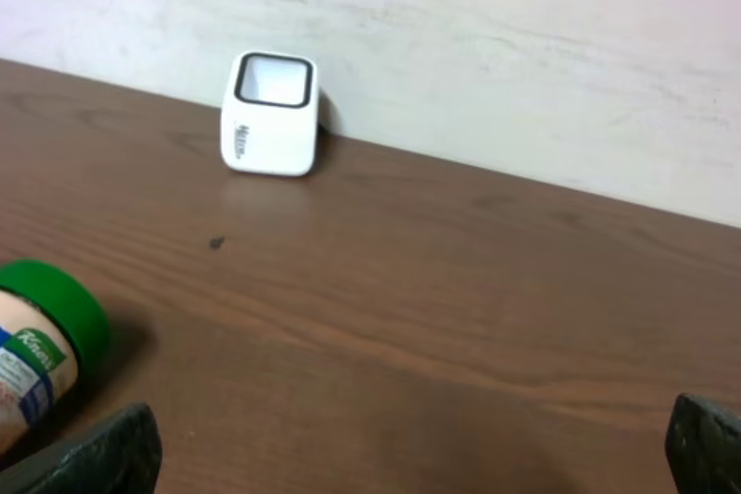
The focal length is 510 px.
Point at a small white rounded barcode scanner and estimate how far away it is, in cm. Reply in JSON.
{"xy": [272, 91], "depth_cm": 49.3}
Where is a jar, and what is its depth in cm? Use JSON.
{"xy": [8, 340], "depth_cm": 21.0}
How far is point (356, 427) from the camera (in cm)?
27.3
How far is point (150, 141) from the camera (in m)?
0.51
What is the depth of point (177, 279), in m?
0.35
